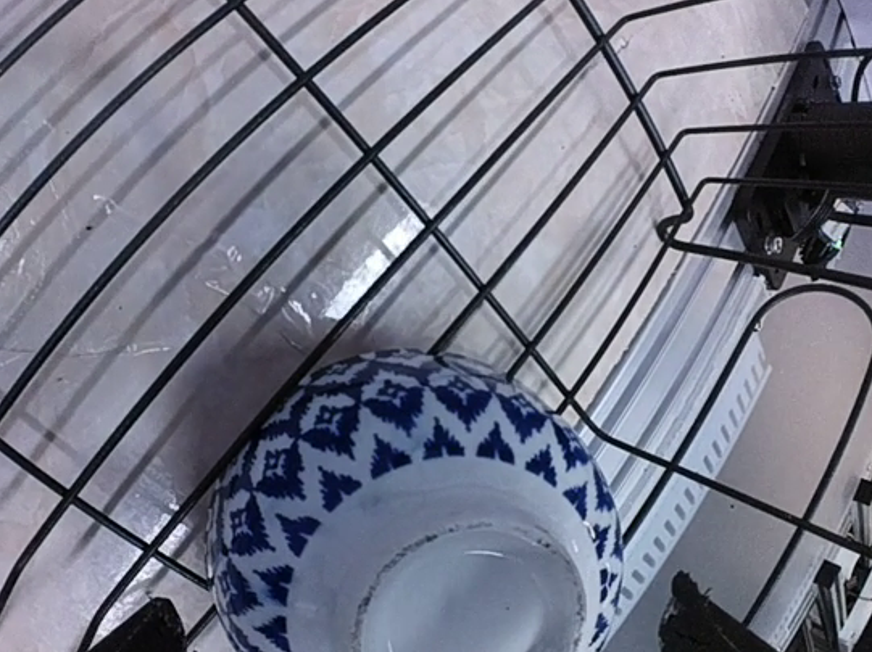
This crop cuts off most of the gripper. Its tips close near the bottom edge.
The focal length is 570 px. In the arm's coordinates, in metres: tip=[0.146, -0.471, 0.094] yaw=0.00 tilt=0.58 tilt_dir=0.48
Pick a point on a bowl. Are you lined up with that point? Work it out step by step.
Bowl: at (418, 557)
Going straight down, the gripper lands at: (411, 620)
Error right in the image ≈ 0.002 m
Error up in the image ≈ 0.012 m
Image right, in the arm's axes = (cos(yaw), sin(yaw)) = (cos(0.00), sin(0.00)) = (1.000, 0.000)
Image up, in the arm's axes = (-sin(yaw), cos(yaw)) = (0.000, 1.000)
Move = error right × image right + error up × image up = 0.002 × (1.000, 0.000) + 0.012 × (0.000, 1.000) = (0.002, 0.012) m
Target = tip + move = (0.146, -0.471) + (0.002, 0.012) = (0.148, -0.459) m
Length of the move = √(0.002² + 0.012²) = 0.012 m
Lined up (within 0.02 m)? 0.012 < 0.02, so yes
